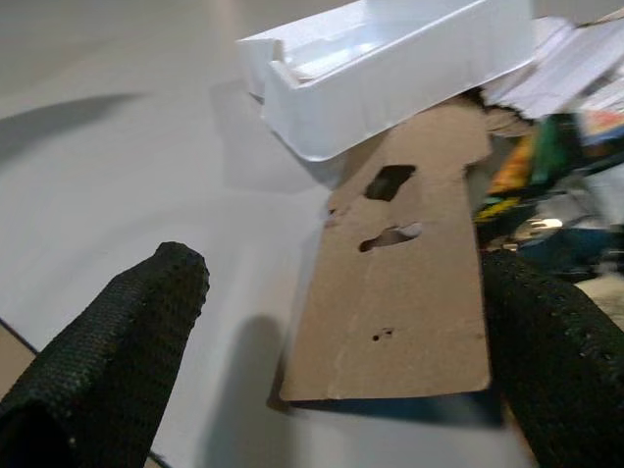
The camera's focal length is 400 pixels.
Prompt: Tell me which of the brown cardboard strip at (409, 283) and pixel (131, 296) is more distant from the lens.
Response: brown cardboard strip at (409, 283)

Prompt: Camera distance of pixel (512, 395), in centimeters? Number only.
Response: 8.0

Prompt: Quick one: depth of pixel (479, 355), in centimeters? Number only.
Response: 8.0

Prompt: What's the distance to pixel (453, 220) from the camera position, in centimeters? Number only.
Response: 11.3

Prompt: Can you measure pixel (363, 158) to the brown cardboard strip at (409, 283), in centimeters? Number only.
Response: 7.1

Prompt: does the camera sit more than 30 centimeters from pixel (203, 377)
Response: No.

